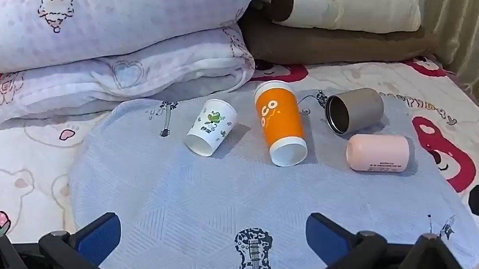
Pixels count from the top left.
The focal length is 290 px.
Q: Passing an item from the spot of the white cup located at [216, 119] to the spot of the grey cup located at [352, 110], which image direction does it move: left or right?
A: right
Q: Setting something down next to the grey cup located at [352, 110] but not between the grey cup located at [352, 110] and the white cup located at [216, 119], which side of the grey cup located at [352, 110] should it go, right or left?
A: right
